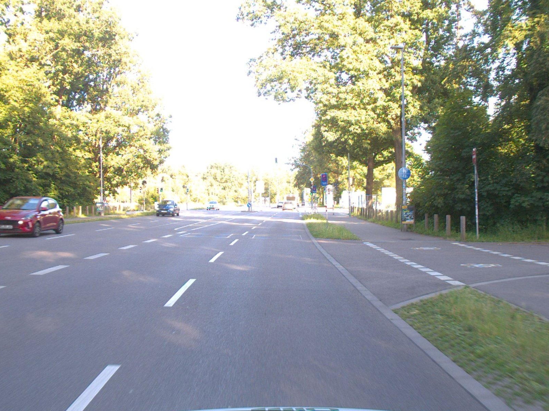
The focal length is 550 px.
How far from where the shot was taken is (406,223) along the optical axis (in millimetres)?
29840

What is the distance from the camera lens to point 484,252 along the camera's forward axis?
1610 cm

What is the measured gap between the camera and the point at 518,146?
72.3 ft

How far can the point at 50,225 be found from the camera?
72.2ft

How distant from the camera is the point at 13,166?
129 feet

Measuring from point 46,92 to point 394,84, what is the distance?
27.4m

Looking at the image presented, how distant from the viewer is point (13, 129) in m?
39.2

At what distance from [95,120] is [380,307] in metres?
44.7

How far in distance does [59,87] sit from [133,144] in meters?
14.8

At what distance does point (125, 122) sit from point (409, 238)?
34473 millimetres

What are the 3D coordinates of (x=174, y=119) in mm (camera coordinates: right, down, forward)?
(-10716, -8770, 58994)

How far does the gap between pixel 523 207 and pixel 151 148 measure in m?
41.8

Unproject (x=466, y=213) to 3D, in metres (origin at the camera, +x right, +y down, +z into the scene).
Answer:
(8.14, 0.34, 23.63)

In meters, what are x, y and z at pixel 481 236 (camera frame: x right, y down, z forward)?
(7.53, 1.09, 20.23)

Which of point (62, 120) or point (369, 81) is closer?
point (369, 81)

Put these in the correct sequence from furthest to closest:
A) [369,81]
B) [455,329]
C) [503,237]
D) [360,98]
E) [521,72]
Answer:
[360,98], [369,81], [521,72], [503,237], [455,329]

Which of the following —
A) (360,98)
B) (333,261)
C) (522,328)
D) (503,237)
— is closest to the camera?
(522,328)

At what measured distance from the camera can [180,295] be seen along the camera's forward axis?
9.05 meters

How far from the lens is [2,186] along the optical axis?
39.7m

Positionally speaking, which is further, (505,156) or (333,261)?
(505,156)

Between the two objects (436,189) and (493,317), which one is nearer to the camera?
(493,317)

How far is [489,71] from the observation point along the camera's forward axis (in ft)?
71.3

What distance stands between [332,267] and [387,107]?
28077mm
